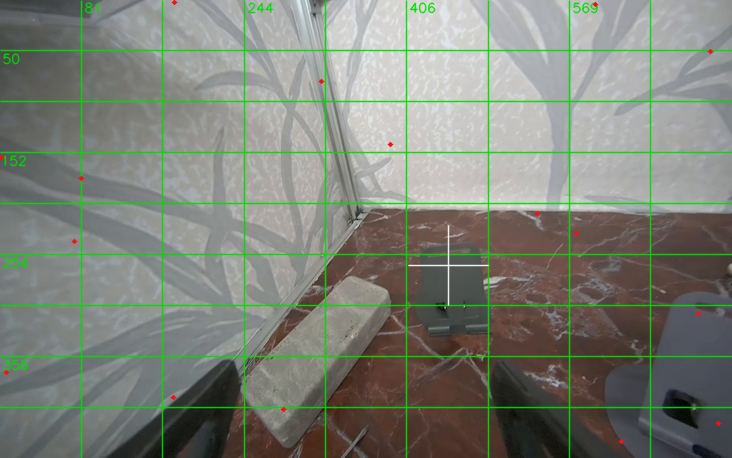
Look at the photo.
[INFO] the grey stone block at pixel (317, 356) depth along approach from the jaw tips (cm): 10.5
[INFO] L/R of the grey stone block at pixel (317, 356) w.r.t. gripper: left
